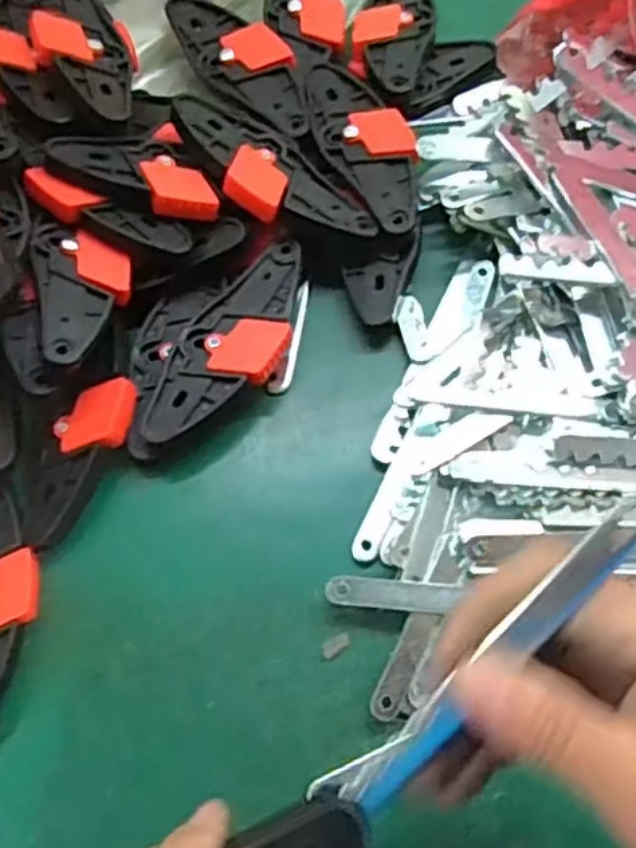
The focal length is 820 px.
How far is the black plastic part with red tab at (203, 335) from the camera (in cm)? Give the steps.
Endpoints: (296, 242), (133, 455)
True size: about 13.3 cm
Size in the image = sqrt((296 - 133)^2 + (455 - 242)^2) = 268 px
Depth = focal length * true size / size in the image = 820 * 13.3 / 268 = 40.7 cm
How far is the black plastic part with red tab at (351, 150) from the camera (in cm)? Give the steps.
Endpoints: (302, 80), (417, 220)
True size: about 9.7 cm
Size in the image = sqrt((417 - 302)^2 + (220 - 80)^2) = 181 px
Depth = focal length * true size / size in the image = 820 * 9.7 / 181 = 43.9 cm
